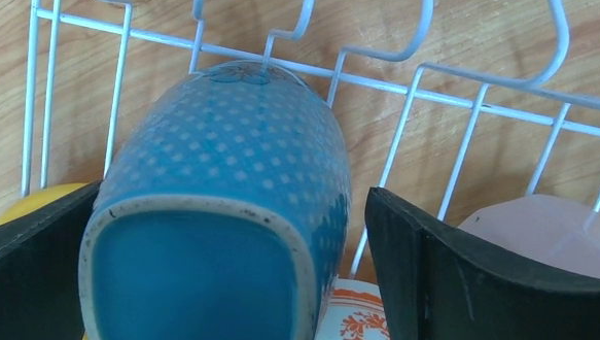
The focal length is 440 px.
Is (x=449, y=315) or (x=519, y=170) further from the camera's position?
(x=519, y=170)

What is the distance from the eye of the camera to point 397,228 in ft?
0.389

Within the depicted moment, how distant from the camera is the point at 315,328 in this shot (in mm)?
97

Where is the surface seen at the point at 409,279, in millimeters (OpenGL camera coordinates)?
(26, -26, -111)

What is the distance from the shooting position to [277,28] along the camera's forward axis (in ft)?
0.652

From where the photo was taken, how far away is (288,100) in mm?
126

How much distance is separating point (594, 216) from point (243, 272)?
15.6 cm

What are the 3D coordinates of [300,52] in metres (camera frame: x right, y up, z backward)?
(0.000, 0.055, -0.202)

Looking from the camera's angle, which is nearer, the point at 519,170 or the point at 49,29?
the point at 49,29

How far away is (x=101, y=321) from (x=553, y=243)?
15.2 centimetres

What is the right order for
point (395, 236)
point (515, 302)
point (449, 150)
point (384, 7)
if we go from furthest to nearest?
point (449, 150) > point (384, 7) > point (395, 236) > point (515, 302)

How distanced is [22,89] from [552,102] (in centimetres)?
25.5

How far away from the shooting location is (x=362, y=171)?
220mm

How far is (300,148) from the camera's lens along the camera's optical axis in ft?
0.357

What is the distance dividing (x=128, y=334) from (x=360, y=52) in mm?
153

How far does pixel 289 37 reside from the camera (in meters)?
0.198

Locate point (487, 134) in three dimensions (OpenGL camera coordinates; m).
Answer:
(0.087, 0.017, -0.215)

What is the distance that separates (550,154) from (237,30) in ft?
0.515

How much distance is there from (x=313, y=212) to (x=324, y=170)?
18 millimetres

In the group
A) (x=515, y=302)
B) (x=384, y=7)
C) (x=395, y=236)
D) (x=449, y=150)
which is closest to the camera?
(x=515, y=302)

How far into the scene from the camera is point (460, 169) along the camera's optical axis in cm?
22.0

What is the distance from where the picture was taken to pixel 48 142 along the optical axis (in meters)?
0.216

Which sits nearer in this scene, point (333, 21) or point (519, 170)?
point (333, 21)
